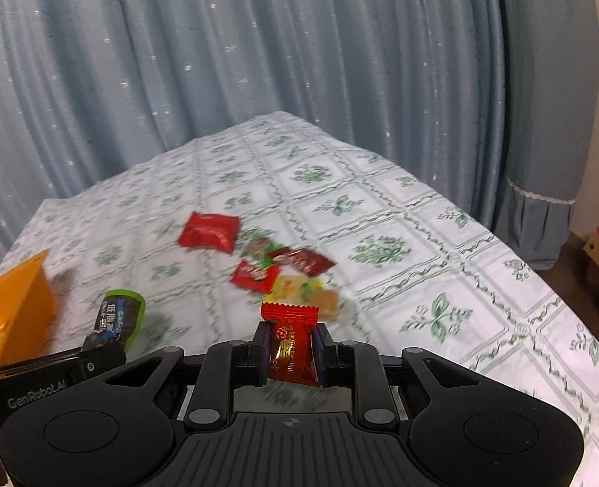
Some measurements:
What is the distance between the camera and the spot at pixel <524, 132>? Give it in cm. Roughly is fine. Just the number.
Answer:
81
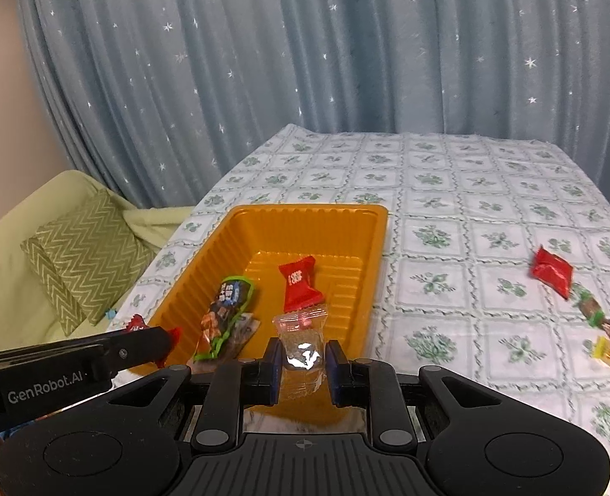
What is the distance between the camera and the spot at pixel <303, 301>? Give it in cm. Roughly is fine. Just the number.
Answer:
34
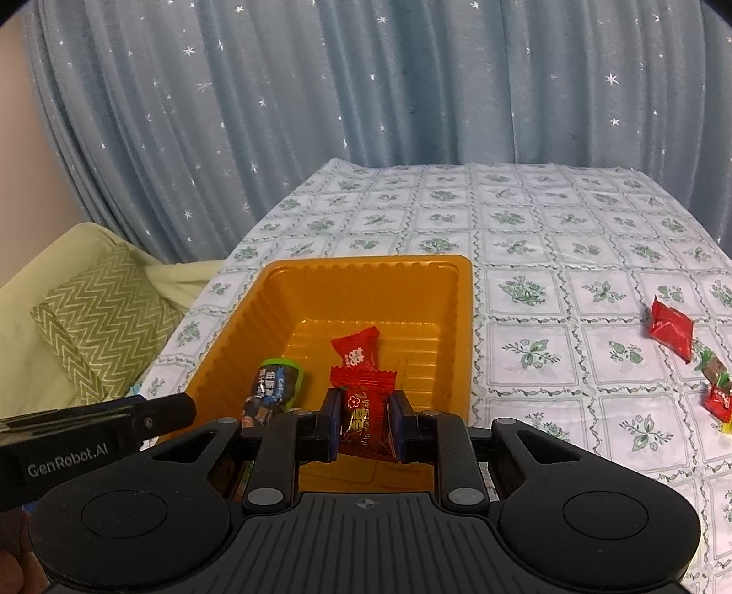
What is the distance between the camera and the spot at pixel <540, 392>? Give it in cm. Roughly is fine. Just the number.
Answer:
26
